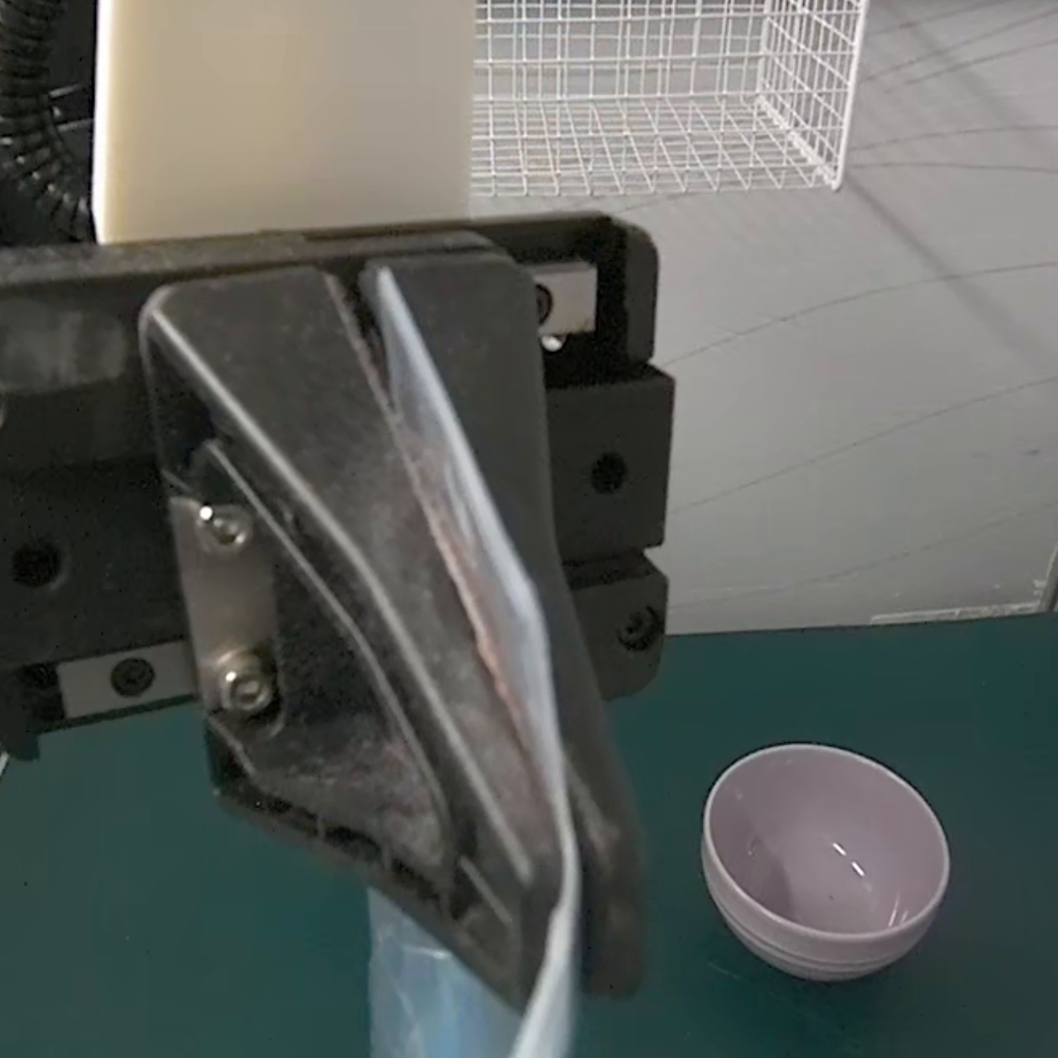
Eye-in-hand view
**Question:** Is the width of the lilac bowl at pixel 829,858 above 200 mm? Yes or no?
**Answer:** no

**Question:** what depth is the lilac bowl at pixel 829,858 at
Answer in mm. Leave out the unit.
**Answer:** 582

